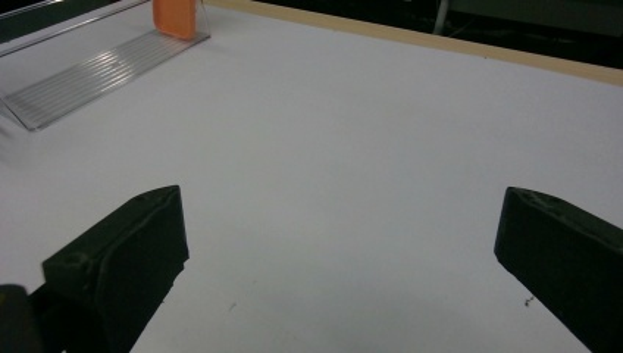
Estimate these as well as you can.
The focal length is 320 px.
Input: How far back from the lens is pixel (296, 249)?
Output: approx. 21.5 cm
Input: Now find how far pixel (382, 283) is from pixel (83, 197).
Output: approx. 23.7 cm
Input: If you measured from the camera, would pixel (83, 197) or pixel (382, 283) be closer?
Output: pixel (382, 283)
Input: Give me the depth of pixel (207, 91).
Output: approx. 35.3 cm
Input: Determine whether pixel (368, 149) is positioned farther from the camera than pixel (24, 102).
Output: no
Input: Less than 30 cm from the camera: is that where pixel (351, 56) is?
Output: no
